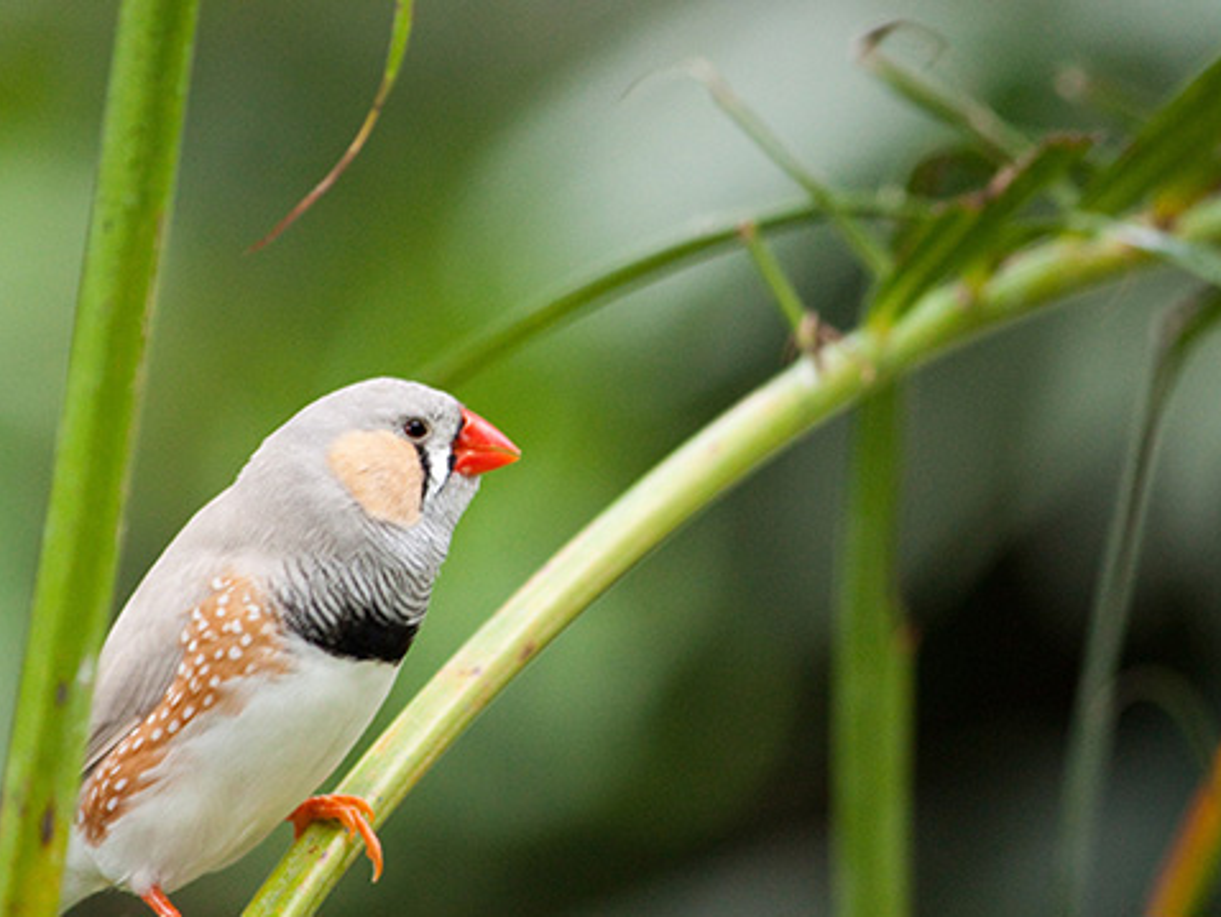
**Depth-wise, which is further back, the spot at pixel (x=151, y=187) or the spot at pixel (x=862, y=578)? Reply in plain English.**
For the spot at pixel (x=151, y=187) versus the spot at pixel (x=862, y=578), the deeper object is the spot at pixel (x=862, y=578).

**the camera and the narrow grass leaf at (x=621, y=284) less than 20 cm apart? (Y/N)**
N

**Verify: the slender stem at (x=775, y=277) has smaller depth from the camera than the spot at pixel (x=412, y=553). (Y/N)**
N

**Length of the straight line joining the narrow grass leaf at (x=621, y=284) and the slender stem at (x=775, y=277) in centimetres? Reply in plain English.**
distance from the narrow grass leaf at (x=621, y=284) to the slender stem at (x=775, y=277) is roughly 1.8 cm

